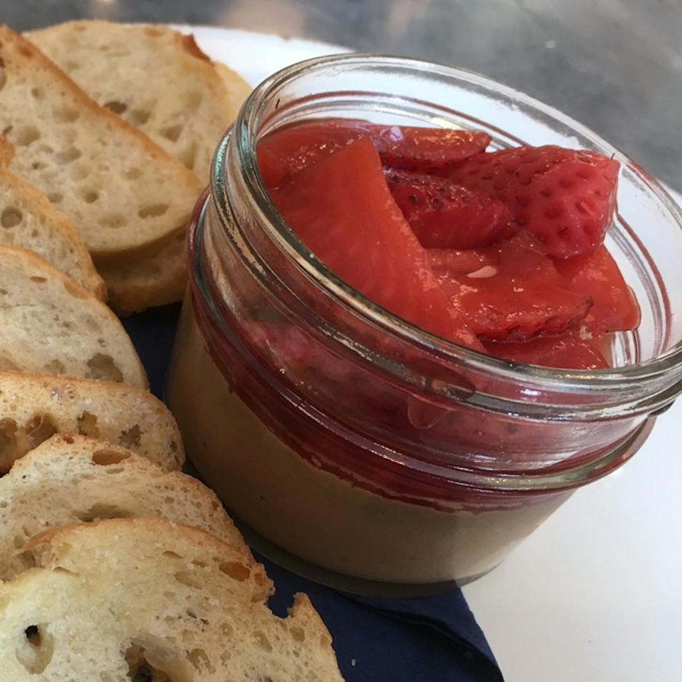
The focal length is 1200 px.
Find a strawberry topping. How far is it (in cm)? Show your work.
Location: (549, 192)
Opposite edges: (444, 169), (613, 215)
Size in pixels = √((613 − 444)² + (215 − 169)²) = 175 px
Actual size ≈ 2.4 cm
Depth = focal length × actual size ÷ size in pixels = 1200 × 2.4 ÷ 175 = 16.5 cm
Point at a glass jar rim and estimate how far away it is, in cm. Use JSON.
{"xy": [395, 324], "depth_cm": 14.5}
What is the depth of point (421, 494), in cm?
16.1
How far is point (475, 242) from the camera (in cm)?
16.6
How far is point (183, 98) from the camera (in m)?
0.230
